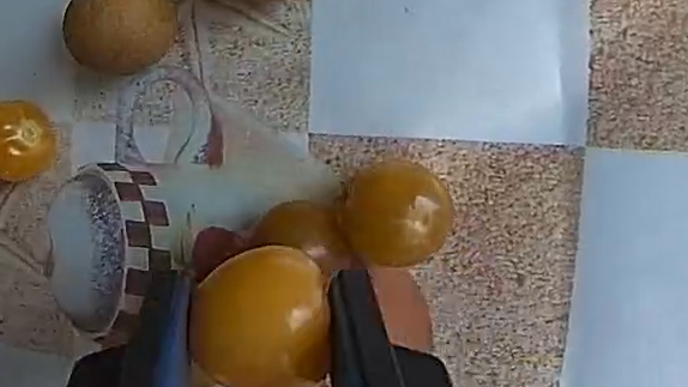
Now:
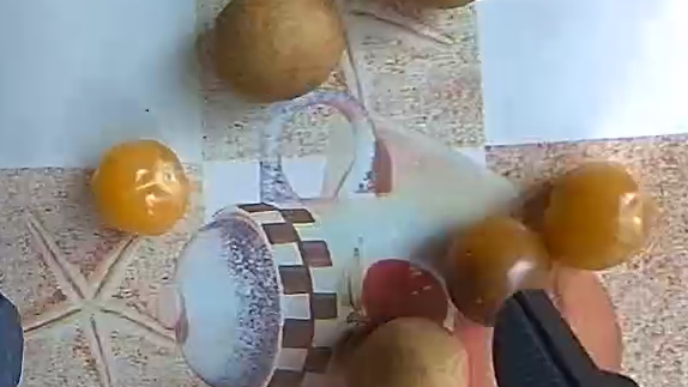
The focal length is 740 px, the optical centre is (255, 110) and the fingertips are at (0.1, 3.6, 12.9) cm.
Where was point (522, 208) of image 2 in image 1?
[337, 196]
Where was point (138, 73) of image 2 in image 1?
[27, 42]
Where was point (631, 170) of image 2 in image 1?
[448, 173]
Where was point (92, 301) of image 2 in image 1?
out of view
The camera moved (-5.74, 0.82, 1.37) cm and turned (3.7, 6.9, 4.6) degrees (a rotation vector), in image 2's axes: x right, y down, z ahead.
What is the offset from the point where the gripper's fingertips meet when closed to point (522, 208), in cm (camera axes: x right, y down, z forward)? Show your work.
Same point in image 1: (337, 196)
Lens distortion: noticeable, but triangulation still works here
With the camera's turn undone = (337, 196) rotated by (-3.7, -6.9, -4.6) degrees = (257, 241)
Disparity in x = 257 − 522 = -265 px
Pixels from centre = 257 − 255 = 2 px
Depth = (focal length × move right − pixels from centre × move ahead) / disparity = (740 × (-5.74) − 2 × 1.37) / (-265) = (-4247.6 − 2.74) / (-265) = -4250.34 / (-265) = 16.0 cm
Right of the camera ≈ 6.1 cm
Down from the camera ≈ 2.2 cm
From the fingertips = (right, down, depth) − fingertips = (6.1, 2.2, 16.0) − (0.1, 3.6, 12.9) = (6.0, -1.4, 3.1) cm
Between the fingers? no
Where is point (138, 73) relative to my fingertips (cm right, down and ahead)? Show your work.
Same point in image 1: (27, 42)
Lens distortion: small
With the camera's turn undone = (27, 42) rotated by (-3.7, -6.9, -4.6) degrees = (-77, 111)
Disparity in x = -77 − 138 = -215 px
Pixels from centre = -77 − 255 = -332 px
Depth = (focal length × move right − pixels from centre × move ahead) / disparity = (740 × (-5.74) − (-332) × 1.37) / (-215) = (-4247.6 − (-454.84)) / (-215) = -3792.76 / (-215) = 17.6 cm
Right of the camera = (x − centre x) × depth / focal length = (138 − 255) × 17.6 / 740 = -2.8 cm
Down from the camera = (y − centre y) × depth / focal length = (73 − 110) × 17.6 / 740 = -0.9 cm
From the fingertips = (right, down, depth) − fingertips = (-2.8, -0.9, 17.6) − (0.1, 3.6, 12.9) = (-2.9, -4.5, 4.7) cm
Between the fingers? no
